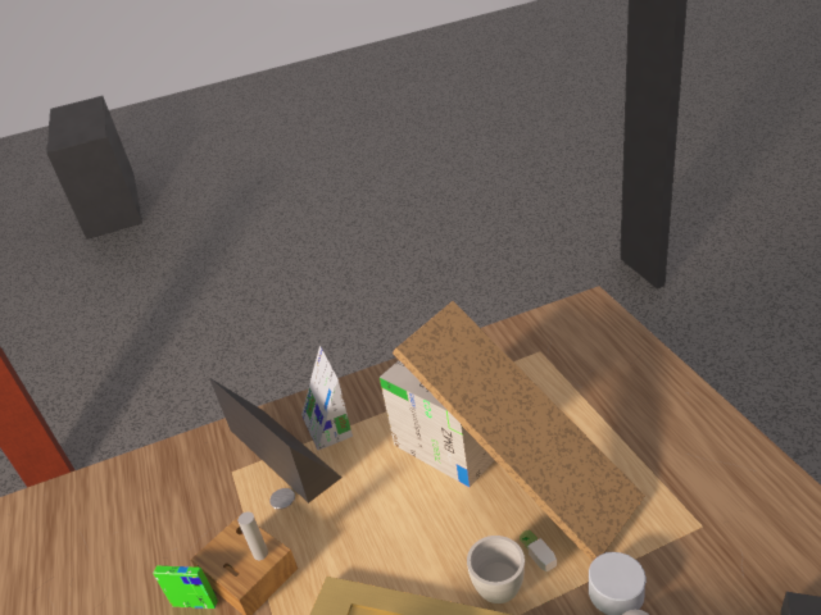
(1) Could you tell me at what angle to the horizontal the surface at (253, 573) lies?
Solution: around 1°
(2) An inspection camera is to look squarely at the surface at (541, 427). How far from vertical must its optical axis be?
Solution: around 35°
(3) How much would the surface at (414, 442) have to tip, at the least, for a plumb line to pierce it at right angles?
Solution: around 90°
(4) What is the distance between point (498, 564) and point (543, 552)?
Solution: around 0.04 m
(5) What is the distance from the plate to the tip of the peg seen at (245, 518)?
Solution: around 0.05 m
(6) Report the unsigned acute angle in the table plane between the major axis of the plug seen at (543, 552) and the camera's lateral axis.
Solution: around 61°
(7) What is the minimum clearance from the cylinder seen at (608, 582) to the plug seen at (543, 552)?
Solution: around 0.03 m
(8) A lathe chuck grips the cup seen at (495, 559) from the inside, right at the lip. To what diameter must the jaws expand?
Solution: around 0.04 m
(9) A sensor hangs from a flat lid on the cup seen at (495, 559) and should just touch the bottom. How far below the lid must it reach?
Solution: around 0.03 m
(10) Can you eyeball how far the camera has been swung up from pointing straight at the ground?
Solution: around 54°
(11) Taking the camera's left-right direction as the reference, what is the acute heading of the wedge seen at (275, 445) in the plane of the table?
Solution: around 48°
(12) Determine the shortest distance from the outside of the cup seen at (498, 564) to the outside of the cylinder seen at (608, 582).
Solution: around 0.05 m
